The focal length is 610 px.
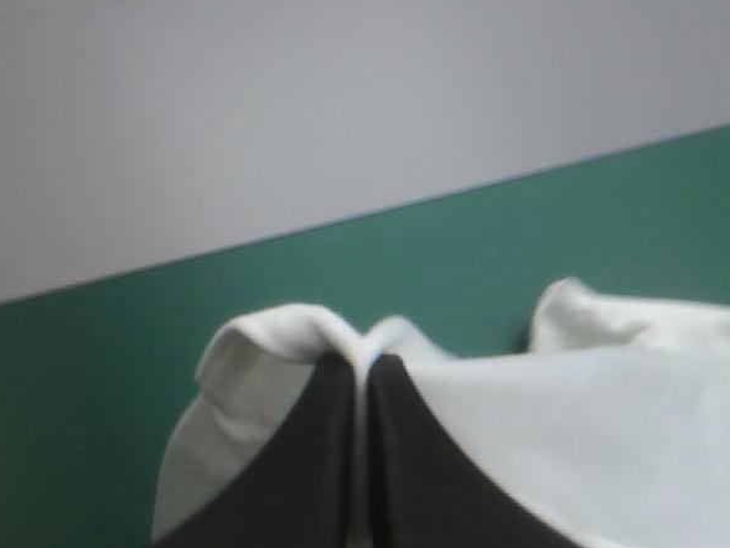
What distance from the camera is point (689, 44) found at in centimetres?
61.0

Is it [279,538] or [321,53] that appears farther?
[321,53]

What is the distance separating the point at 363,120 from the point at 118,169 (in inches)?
9.19

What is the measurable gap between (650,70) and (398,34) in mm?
259

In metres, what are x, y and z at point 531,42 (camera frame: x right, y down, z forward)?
(0.161, -0.224, 0.586)

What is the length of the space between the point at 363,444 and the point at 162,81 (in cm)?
51.2

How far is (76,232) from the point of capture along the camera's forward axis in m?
0.57

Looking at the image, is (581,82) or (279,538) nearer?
(279,538)

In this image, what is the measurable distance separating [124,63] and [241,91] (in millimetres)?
103

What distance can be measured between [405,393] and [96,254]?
1.777 ft

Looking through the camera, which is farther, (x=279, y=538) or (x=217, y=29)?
(x=217, y=29)

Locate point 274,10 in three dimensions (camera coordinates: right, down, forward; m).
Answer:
(-0.082, -0.238, 0.542)

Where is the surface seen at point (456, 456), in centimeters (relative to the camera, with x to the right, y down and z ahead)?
(1.2, 2.4, 8.3)

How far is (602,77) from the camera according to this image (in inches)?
23.84

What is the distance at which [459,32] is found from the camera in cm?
57.2

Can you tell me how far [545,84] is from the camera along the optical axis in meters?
0.60

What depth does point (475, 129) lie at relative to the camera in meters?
0.60

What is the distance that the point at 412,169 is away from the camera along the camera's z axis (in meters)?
0.60

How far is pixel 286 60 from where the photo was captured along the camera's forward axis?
1.823ft

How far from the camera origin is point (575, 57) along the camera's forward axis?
59.6cm
